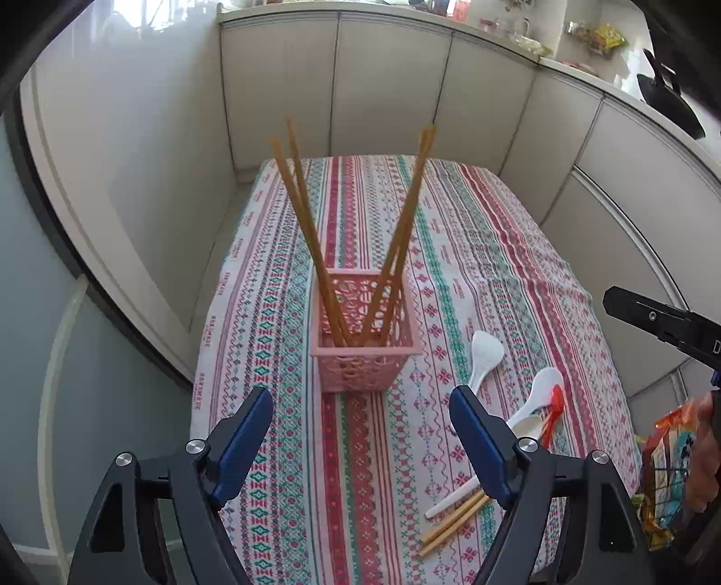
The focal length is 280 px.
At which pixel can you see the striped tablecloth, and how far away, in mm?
(473, 234), 450 mm

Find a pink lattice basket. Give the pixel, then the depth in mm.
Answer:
(365, 356), 188 mm

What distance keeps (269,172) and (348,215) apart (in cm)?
23.0

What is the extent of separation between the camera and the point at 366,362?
213 mm

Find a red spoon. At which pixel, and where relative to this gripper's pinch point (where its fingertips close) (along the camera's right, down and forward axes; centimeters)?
(557,405), offset (24.2, 7.6, 13.9)

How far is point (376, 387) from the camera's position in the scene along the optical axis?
0.867 feet

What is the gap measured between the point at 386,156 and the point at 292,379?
56.4 cm

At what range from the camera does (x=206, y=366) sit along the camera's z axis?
265 mm

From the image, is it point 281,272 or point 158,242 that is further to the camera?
point 158,242

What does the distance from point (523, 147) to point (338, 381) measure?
49.29 inches

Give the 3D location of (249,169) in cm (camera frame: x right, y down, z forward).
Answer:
(-47.1, -61.2, 97.6)

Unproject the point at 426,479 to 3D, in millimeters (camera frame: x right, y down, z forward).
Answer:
(62, 158, 230)

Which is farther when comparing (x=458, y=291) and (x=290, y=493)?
(x=458, y=291)

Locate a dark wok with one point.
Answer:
(672,99)

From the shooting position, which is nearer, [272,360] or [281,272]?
[272,360]

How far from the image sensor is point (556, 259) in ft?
1.455

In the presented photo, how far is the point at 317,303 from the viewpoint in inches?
8.08

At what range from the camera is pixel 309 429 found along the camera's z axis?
0.248 metres

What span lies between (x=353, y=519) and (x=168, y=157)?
0.750 m

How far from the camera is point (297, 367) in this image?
0.281 metres

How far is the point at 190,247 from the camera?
637 millimetres
